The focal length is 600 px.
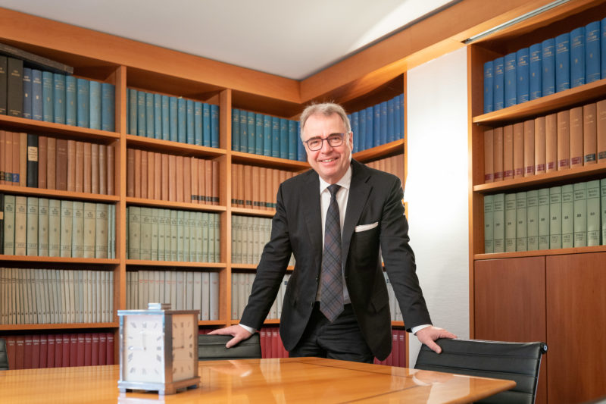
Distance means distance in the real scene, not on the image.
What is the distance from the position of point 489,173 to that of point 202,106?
6.29ft

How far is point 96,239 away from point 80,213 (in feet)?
0.58

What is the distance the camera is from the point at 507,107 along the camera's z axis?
10.3 ft

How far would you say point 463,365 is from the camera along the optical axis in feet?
5.25

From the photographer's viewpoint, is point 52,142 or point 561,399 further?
point 52,142

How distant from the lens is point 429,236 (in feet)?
11.5

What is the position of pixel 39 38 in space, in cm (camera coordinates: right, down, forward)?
(-146, -90, 333)

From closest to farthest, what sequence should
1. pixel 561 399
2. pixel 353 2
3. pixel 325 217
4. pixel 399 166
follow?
pixel 325 217 < pixel 561 399 < pixel 353 2 < pixel 399 166

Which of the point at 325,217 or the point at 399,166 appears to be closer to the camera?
the point at 325,217

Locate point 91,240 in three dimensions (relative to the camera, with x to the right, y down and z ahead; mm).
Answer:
(-1223, 223, 3488)

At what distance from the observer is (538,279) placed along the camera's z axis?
2832 millimetres

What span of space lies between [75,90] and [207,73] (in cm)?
84

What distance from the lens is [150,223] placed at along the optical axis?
3.73 m

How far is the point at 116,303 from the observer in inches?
139

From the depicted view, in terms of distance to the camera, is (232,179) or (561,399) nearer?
(561,399)

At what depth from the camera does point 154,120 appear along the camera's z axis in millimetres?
3816

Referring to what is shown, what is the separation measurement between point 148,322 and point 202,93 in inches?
128

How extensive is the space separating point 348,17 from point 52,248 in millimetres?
2103

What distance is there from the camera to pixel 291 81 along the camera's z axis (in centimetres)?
437

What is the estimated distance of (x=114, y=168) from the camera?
3.65 metres

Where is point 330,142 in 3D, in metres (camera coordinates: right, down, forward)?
(0.10, -0.21, 2.17)

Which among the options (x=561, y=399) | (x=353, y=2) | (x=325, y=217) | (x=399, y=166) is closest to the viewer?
(x=325, y=217)

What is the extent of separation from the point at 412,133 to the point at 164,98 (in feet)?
5.20
